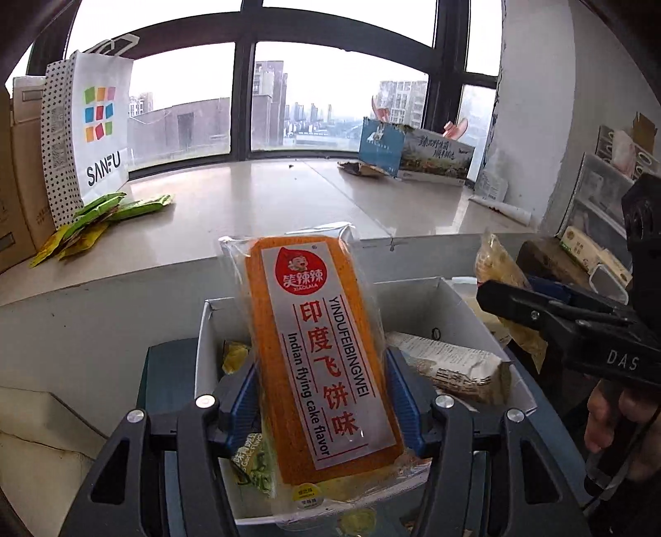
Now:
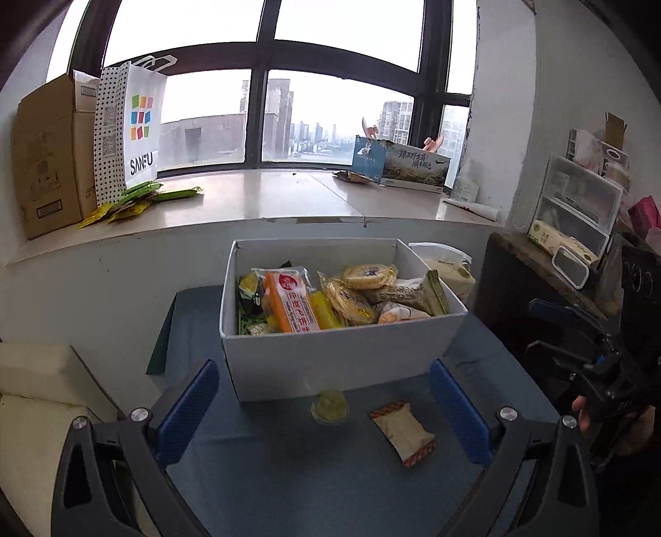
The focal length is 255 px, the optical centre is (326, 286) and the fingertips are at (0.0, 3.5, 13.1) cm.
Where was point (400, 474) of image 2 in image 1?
out of view
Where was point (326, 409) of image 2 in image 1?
[351, 522]
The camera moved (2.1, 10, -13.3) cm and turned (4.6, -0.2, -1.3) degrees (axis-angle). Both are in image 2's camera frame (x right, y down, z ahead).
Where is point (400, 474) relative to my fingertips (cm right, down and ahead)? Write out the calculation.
Same point in image 1: out of view, so can't triangulate
Depth ≈ 22.1 cm
Right of the camera ≈ 8.4 cm
Down from the camera ≈ 21.3 cm
Offset = (right, down, depth) − fingertips = (8.4, 21.3, 22.1) − (0.0, 3.5, 13.1) = (8.4, 17.8, 9.0) cm
Is that point where the fingertips would close? no
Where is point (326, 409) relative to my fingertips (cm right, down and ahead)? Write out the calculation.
Same point in image 1: (351, 522)
Lens distortion: too large to triangulate
Depth ≈ 27.2 cm
Right of the camera ≈ 0.1 cm
Down from the camera ≈ 14.4 cm
Offset = (right, down, depth) − fingertips = (0.1, 14.4, 27.2) − (0.0, 3.5, 13.1) = (0.1, 10.9, 14.1) cm
Is that point where the fingertips would close? no
